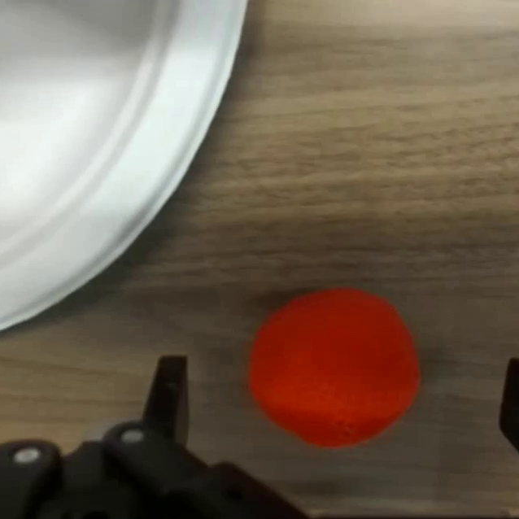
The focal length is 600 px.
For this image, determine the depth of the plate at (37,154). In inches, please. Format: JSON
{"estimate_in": 6.5}
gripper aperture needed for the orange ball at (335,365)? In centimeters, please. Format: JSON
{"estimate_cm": 4.3}
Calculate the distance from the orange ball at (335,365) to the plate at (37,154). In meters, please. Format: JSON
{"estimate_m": 0.099}
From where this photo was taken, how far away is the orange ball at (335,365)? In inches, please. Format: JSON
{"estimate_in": 5.6}
